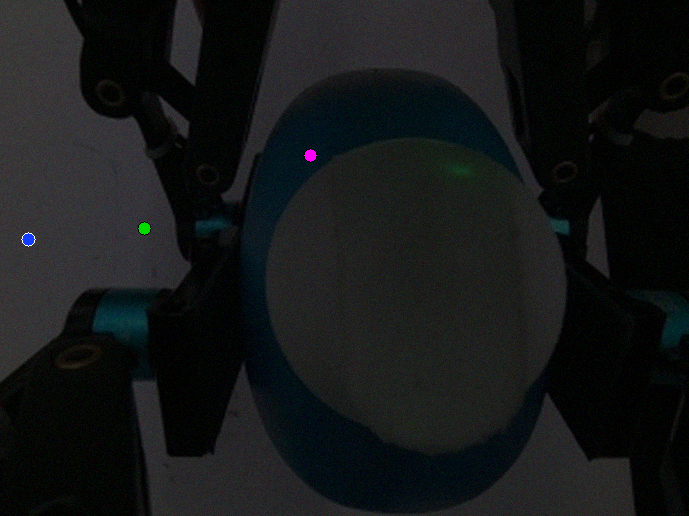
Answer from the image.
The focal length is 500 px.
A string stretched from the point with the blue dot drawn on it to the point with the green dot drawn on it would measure 0.07 meters.
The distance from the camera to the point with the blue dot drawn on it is 0.31 meters.
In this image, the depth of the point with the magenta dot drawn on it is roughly 0.08 meters.
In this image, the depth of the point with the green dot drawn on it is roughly 0.31 meters.
